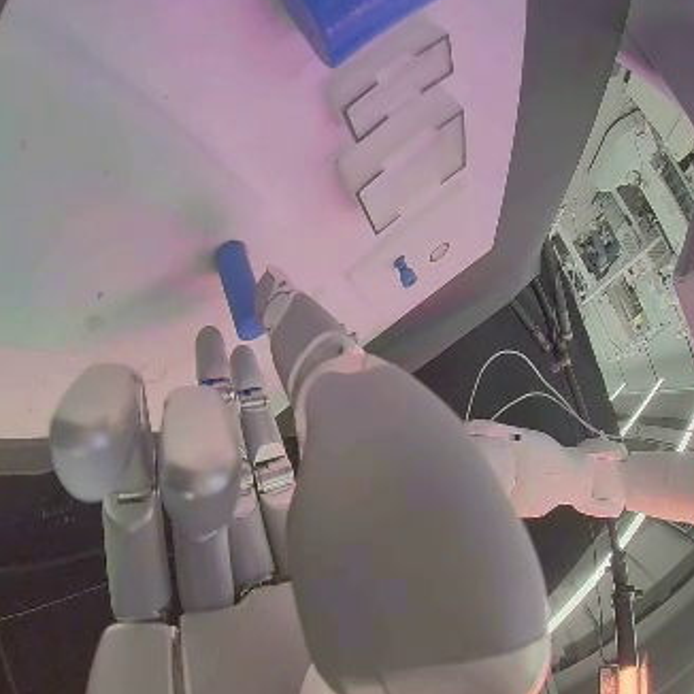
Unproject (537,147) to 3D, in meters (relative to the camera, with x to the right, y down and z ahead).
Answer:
(0.173, -0.152, 0.214)

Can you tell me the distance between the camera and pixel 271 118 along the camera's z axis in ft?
0.36

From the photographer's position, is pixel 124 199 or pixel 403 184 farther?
pixel 403 184

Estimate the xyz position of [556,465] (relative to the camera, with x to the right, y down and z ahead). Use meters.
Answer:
(0.317, 0.127, 0.350)

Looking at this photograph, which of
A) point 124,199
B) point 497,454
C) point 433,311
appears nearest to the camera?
point 124,199

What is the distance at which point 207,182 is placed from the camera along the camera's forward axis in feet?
0.38

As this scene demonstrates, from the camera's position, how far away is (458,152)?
15.0 cm

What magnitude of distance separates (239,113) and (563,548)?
1.21 m

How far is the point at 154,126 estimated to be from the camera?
0.278 ft

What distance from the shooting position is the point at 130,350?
0.16 m

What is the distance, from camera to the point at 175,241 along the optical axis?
0.13m

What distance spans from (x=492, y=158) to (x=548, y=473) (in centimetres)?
34.4

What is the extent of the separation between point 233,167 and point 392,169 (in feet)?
0.26

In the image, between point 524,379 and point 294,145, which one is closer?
point 294,145

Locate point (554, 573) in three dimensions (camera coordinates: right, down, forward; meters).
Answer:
(0.762, 0.605, 0.736)

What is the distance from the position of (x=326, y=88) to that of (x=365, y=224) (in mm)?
90

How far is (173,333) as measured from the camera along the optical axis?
0.18 m

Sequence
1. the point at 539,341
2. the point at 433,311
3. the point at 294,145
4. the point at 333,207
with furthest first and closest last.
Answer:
the point at 539,341 > the point at 433,311 > the point at 333,207 > the point at 294,145

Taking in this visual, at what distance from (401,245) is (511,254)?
0.908ft

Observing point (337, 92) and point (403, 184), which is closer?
point (337, 92)

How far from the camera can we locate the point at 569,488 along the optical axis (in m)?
0.35

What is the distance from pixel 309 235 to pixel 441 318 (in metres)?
0.35

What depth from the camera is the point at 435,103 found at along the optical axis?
0.409 ft
